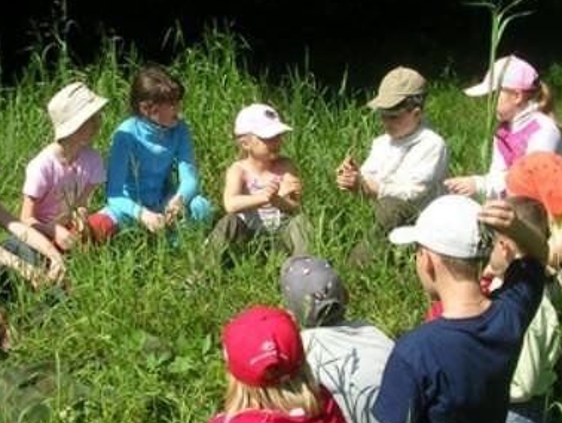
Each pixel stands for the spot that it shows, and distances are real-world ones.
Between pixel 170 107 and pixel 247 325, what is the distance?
269 cm

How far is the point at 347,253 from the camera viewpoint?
5.76m

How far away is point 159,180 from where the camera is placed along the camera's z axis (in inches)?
247

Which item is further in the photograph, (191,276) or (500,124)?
(500,124)

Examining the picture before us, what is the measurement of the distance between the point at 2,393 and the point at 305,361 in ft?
4.58

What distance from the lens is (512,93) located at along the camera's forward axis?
634cm

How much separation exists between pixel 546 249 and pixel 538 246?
50mm

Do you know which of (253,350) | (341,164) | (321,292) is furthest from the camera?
(341,164)

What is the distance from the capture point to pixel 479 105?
9.10 metres

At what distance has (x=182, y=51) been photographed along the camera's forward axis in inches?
366

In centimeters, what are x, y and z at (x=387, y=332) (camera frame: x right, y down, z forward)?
(39, 44, 517)

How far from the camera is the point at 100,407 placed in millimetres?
4534

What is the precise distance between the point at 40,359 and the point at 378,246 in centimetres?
149

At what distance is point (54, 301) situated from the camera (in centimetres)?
534

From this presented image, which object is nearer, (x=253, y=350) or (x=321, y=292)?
(x=253, y=350)

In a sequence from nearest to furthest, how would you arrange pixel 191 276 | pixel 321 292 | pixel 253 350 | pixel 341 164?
1. pixel 253 350
2. pixel 321 292
3. pixel 191 276
4. pixel 341 164

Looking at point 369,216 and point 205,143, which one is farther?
point 205,143

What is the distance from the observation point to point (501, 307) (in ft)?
12.8

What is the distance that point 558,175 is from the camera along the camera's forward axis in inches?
203

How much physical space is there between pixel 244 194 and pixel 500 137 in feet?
3.91

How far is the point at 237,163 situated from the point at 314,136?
1046 millimetres

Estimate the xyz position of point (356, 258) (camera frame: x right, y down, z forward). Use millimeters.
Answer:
(298, 187, 5629)

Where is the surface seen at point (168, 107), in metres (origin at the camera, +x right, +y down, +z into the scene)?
(-0.49, -0.45, 6.20)
